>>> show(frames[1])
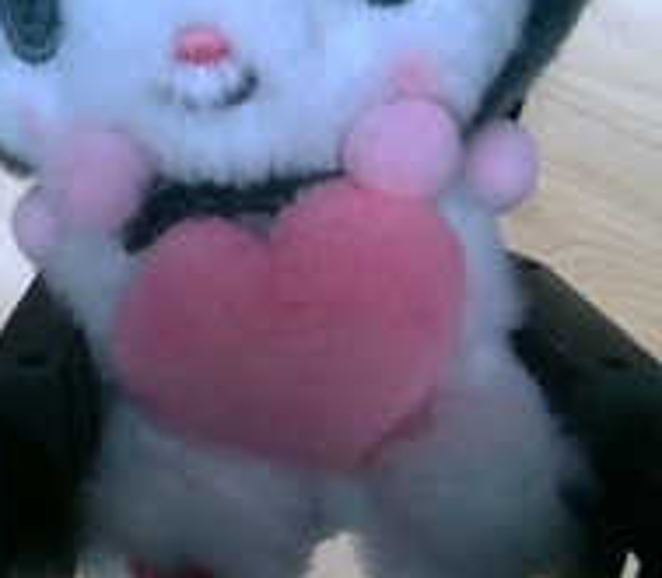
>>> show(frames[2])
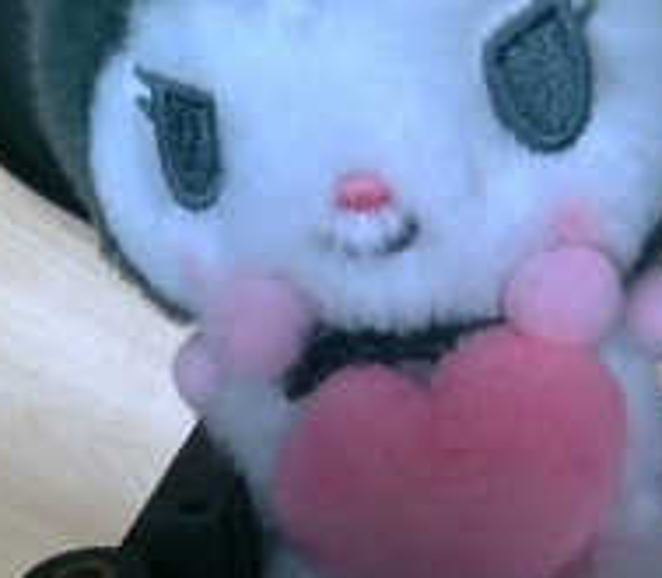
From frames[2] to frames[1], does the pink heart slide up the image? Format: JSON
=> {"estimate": "yes"}
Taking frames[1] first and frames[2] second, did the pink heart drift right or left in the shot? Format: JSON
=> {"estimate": "right"}
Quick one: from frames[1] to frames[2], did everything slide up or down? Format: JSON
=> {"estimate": "down"}
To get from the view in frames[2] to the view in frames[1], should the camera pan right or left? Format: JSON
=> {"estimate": "right"}
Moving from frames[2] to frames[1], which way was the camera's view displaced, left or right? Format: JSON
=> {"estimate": "right"}
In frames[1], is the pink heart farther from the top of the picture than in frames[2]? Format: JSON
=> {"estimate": "no"}
